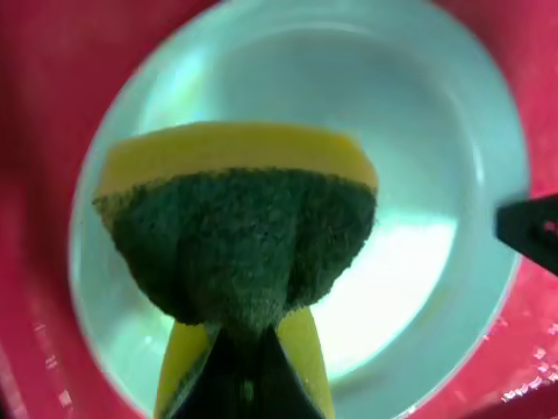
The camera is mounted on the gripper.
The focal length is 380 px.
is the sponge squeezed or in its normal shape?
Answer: squeezed in the middle
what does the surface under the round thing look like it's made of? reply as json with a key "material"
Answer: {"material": "shiny plastic"}
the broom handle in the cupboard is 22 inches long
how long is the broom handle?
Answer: 22 inches
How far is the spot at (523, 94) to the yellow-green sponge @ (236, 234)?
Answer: 0.175 metres
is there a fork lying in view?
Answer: no, there's no fork in view.
